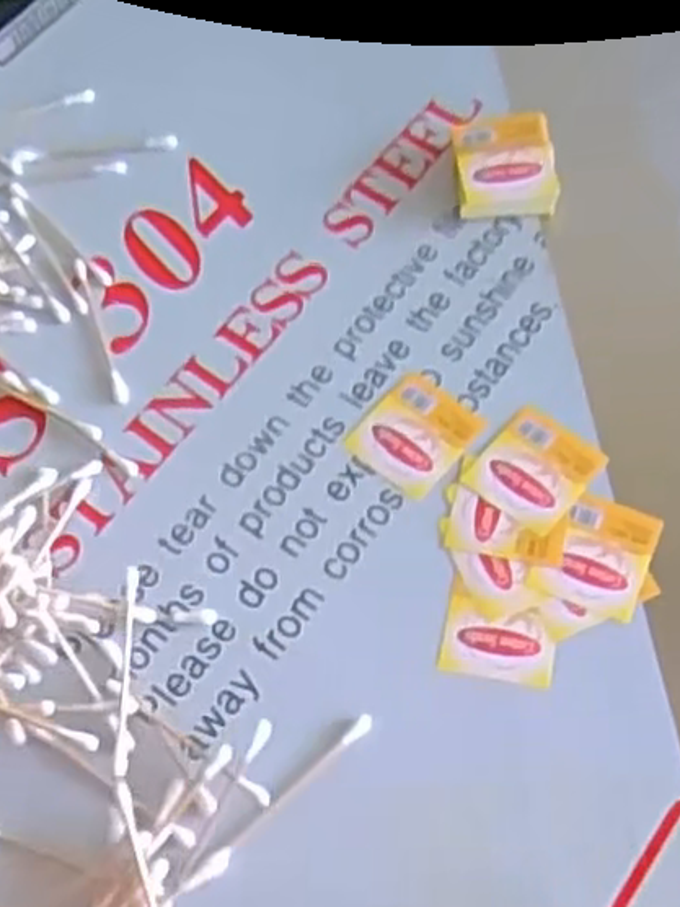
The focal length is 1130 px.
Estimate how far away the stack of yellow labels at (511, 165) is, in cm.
48.5
